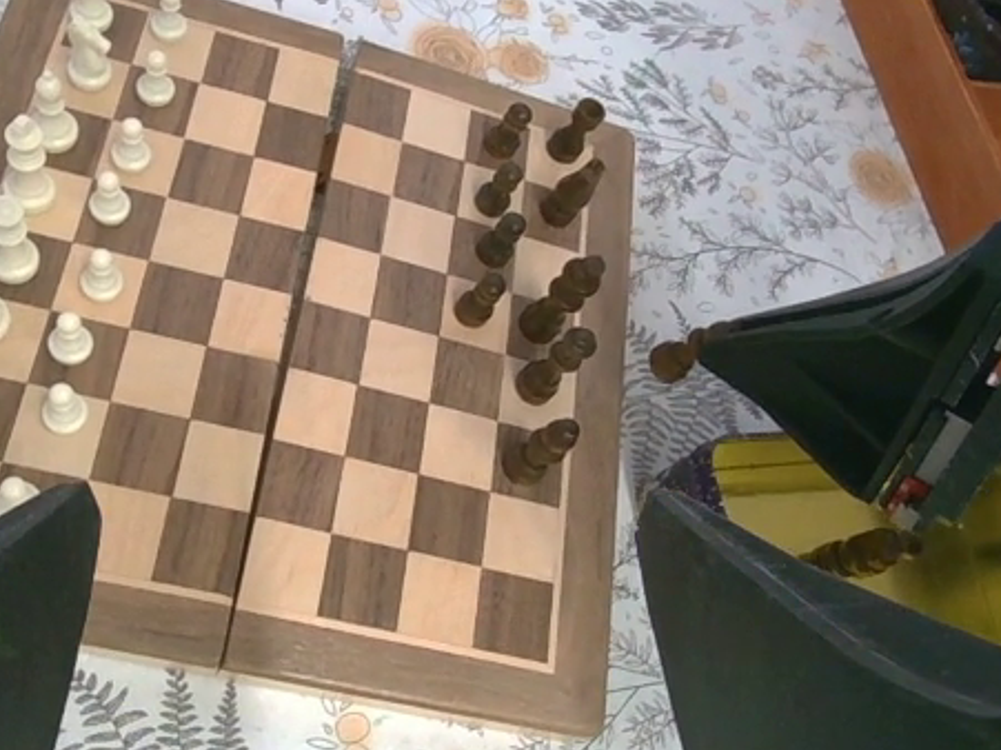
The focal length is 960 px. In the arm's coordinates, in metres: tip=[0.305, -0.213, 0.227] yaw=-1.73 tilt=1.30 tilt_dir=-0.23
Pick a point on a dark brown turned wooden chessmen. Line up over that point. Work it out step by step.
Dark brown turned wooden chessmen: at (536, 453)
Where the gripper would land: (220, 676)
Gap right in the picture ≈ 0.111 m
Gap up in the picture ≈ 0.084 m
Picture right, in the arm's axes = (cos(yaw), sin(yaw)) = (cos(-1.73), sin(-1.73)) = (-0.159, -0.987)
Picture up, in the arm's axes = (-sin(yaw), cos(yaw)) = (0.987, -0.159)
Move = gap right × picture right + gap up × picture up = 0.111 × (-0.159, -0.987) + 0.084 × (0.987, -0.159) = (0.065, -0.123) m
Target = tip + move = (0.305, -0.213) + (0.065, -0.123) = (0.370, -0.336) m
Distance to move = √(0.065² + (-0.123)²) = 0.139 m
Lined up before moving (within 0.02 m)? 0.139 ≥ 0.02, so no
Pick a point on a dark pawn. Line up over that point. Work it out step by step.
Dark pawn: at (587, 116)
Where the gripper would land: (220, 676)
Gap right in the picture ≈ 0.141 m
Gap up in the picture ≈ 0.244 m
Picture right, in the arm's axes = (cos(yaw), sin(yaw)) = (cos(-1.73), sin(-1.73)) = (-0.159, -0.987)
Picture up, in the arm's axes = (-sin(yaw), cos(yaw)) = (0.987, -0.159)
Move = gap right × picture right + gap up × picture up = 0.141 × (-0.159, -0.987) + 0.244 × (0.987, -0.159) = (0.218, -0.178) m
Target = tip + move = (0.305, -0.213) + (0.218, -0.178) = (0.523, -0.391) m
Distance to move = √(0.218² + (-0.178)²) = 0.281 m
Lined up before moving (within 0.02 m)? 0.281 ≥ 0.02, so no
